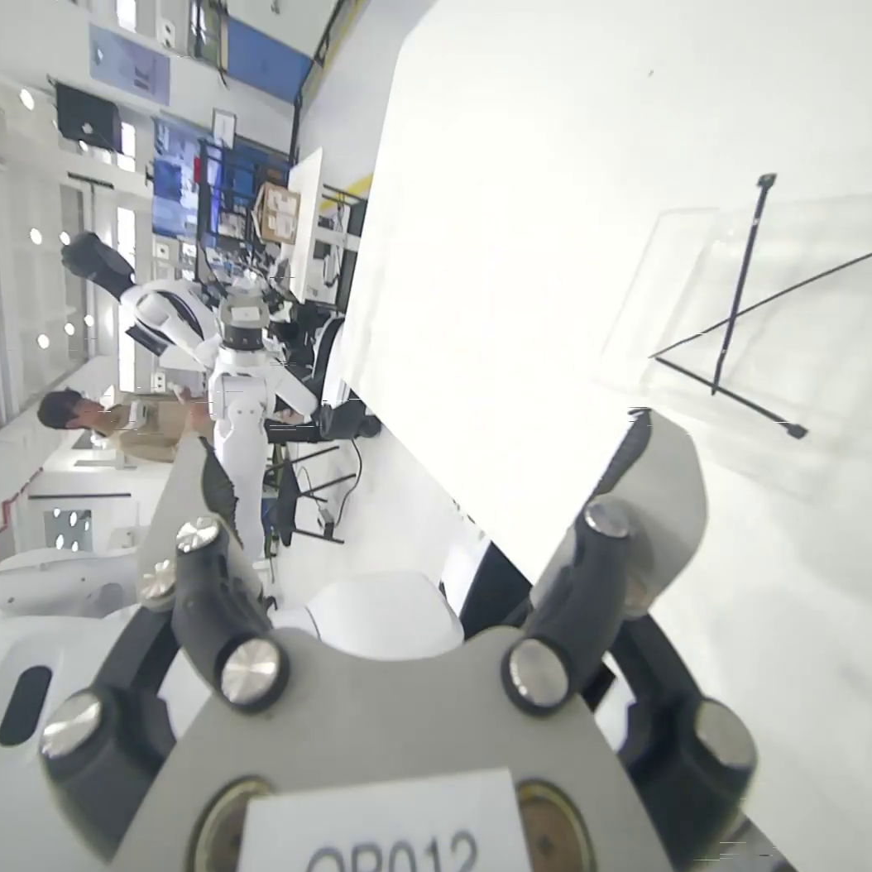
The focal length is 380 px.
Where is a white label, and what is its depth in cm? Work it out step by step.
Position in the image: (458, 823)
Edge pixels: (246, 821), (519, 821)
Size in the image = 519 − 246 = 273 px
Physical size ≈ 3.1 cm
Depth = focal length × physical size / size in the image = 380 × 3.1 / 273 = 4.3 cm
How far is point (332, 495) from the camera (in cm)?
310.3
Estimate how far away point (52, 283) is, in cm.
468.0
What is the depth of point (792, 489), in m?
0.172
